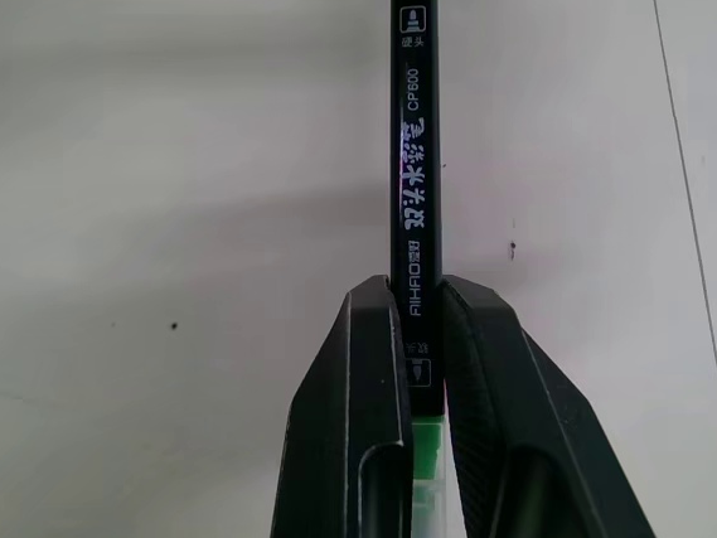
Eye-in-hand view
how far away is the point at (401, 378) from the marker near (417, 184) 0.042 m
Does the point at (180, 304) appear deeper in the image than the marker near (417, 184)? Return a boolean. true
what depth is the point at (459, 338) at 0.077 m
